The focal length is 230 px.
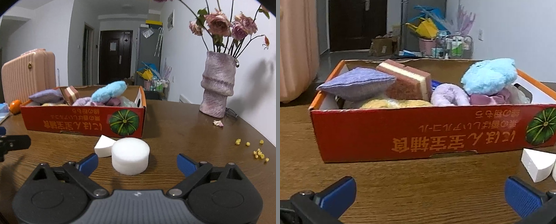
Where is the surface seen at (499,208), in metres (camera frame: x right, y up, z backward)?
(0.079, -0.096, -0.207)

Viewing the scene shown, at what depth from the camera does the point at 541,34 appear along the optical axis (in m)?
1.021

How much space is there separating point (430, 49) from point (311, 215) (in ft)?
8.377

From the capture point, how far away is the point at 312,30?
0.441m

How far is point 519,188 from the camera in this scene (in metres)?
0.116

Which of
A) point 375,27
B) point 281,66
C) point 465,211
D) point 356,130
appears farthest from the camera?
point 375,27

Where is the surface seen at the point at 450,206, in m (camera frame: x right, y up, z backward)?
(0.031, -0.092, -0.212)

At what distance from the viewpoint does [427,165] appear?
0.885 feet

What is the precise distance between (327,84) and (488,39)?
163.3 centimetres

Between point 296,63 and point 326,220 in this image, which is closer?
point 326,220

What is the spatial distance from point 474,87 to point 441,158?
0.369 ft

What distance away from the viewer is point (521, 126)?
277 millimetres

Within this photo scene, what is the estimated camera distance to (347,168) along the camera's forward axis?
0.849 feet

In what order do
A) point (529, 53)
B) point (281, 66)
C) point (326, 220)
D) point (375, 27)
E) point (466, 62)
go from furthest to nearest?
point (375, 27), point (529, 53), point (466, 62), point (281, 66), point (326, 220)

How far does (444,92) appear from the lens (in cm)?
32.7

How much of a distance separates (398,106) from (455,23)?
242.7 cm

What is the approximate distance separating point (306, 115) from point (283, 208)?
1.057 ft

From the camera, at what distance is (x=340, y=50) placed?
454.6 centimetres

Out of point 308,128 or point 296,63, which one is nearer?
point 308,128

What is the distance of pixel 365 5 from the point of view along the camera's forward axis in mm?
4227

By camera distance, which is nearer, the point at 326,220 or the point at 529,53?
the point at 326,220

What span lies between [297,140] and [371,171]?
0.444ft

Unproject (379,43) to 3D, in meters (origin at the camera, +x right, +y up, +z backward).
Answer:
(-0.692, 1.234, -4.036)
